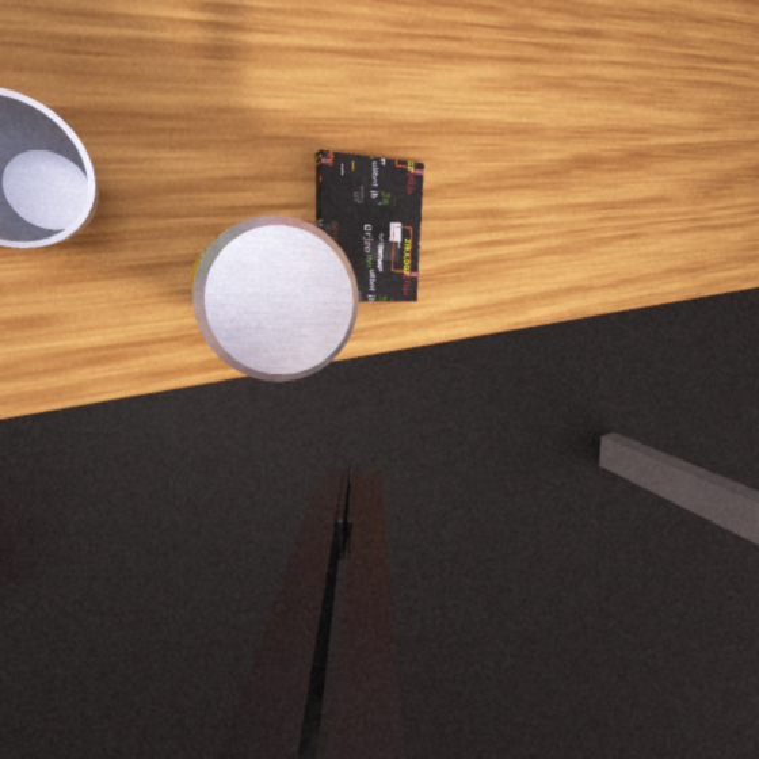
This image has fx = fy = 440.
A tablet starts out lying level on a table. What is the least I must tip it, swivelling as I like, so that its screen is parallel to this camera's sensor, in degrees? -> 27
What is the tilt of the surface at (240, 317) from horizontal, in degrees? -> 0
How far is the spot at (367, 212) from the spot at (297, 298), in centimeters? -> 14
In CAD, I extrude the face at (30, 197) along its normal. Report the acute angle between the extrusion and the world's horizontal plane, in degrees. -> 90
